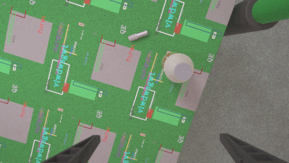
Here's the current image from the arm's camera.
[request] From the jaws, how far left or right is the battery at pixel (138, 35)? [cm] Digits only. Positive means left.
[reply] 5.0
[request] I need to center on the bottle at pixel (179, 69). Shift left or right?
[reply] right
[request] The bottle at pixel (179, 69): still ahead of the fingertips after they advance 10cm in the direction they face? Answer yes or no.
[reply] Yes.
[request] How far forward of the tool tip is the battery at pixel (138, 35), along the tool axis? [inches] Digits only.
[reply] 13.3
